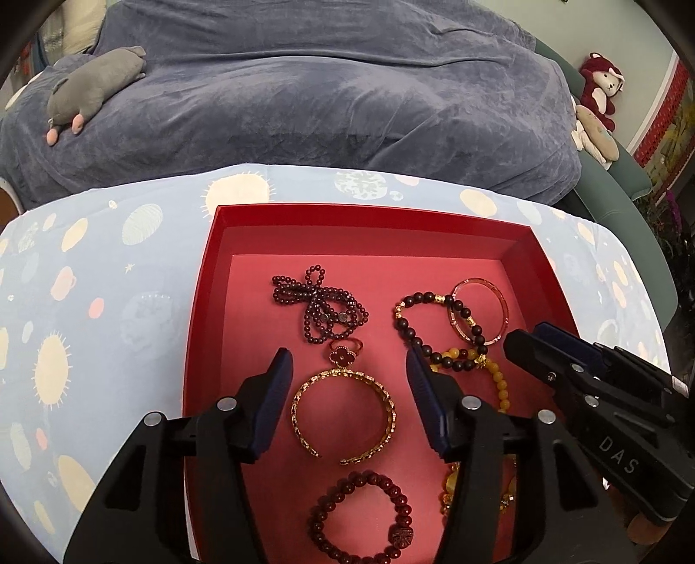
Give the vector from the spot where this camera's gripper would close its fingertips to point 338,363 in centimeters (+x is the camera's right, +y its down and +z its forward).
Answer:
(-0.6, 1.4, 2.4)

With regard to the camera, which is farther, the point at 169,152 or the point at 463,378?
the point at 169,152

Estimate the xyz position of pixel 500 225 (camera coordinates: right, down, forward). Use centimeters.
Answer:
(12.1, -4.5, 18.4)

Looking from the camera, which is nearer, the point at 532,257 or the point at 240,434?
the point at 240,434

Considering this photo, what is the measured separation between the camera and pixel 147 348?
0.135 m

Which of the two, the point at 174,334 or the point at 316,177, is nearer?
the point at 174,334

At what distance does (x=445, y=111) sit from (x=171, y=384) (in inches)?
31.38

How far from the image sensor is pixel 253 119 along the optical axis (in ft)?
1.656

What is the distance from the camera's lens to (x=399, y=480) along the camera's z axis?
12.2 cm

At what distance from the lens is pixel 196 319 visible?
0.109 meters

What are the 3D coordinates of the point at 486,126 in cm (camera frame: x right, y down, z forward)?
(40.9, -46.0, 61.7)

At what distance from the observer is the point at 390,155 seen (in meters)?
0.640

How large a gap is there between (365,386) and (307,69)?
0.765m

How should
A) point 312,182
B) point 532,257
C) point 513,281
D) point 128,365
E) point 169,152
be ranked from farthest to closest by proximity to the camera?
point 169,152
point 312,182
point 513,281
point 532,257
point 128,365

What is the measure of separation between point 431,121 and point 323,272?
0.635 m

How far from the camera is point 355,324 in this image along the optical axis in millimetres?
166

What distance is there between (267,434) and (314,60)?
0.911 meters

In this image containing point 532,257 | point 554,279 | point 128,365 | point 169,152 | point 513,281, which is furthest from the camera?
point 169,152

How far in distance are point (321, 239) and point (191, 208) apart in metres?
0.126

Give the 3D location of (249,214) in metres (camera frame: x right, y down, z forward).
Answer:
(-0.060, -0.041, 0.152)

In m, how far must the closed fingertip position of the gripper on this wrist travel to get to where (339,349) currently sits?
0.029

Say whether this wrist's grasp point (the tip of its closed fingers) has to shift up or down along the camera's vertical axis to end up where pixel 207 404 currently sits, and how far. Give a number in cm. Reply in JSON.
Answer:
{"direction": "down", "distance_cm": 2.6}

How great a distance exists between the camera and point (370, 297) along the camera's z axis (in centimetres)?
18.2

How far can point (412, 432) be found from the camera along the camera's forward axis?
0.454ft

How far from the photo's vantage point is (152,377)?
0.415 ft

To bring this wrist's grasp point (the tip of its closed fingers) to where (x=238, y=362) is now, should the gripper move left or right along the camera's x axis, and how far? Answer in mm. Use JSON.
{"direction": "left", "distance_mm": 65}

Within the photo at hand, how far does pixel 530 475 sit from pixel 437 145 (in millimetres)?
753
